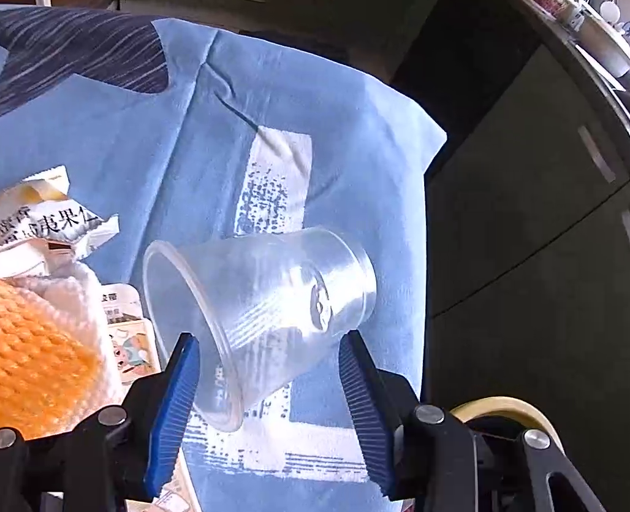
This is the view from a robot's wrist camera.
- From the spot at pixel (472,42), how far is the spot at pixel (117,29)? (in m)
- 1.008 m
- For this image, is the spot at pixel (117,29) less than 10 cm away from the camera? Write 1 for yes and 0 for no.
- 0
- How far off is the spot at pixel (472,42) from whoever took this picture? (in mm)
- Maybe 894 mm.
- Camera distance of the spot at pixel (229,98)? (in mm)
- Looks like 236 mm.
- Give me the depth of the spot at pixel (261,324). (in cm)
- That's 12.0 cm.
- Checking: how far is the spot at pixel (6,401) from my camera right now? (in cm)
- 7.9 cm or so.
